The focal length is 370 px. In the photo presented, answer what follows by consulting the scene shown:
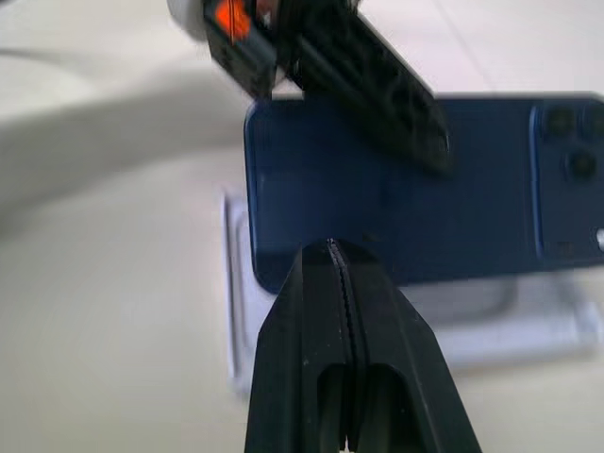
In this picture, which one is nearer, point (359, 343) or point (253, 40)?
point (359, 343)

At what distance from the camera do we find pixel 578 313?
0.640 feet

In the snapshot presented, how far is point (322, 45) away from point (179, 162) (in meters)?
0.127

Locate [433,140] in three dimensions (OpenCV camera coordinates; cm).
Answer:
(4.5, -2.9, 12.3)

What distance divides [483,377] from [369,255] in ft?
0.418

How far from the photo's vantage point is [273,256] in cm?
12.1

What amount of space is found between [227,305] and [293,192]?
0.251ft

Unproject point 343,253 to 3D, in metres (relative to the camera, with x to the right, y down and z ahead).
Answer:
(0.010, 0.006, 0.082)

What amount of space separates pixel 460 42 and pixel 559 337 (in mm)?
264

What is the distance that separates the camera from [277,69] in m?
0.132

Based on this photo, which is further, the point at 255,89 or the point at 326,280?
the point at 255,89

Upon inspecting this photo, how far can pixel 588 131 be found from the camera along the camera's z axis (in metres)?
0.139

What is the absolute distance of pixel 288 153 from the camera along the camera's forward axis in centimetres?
12.3

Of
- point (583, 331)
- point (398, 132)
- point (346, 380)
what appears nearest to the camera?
point (346, 380)

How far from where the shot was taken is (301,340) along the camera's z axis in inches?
2.40

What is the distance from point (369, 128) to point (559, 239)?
0.085m

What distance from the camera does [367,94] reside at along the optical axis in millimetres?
122

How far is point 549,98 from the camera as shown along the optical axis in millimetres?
138

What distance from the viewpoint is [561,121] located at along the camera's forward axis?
137 mm

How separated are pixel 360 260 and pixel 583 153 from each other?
11.8cm

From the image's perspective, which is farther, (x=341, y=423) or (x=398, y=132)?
(x=398, y=132)

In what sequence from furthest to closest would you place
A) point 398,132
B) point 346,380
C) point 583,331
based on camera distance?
point 583,331 > point 398,132 > point 346,380

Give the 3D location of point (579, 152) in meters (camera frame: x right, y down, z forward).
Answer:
(0.107, -0.028, 0.139)
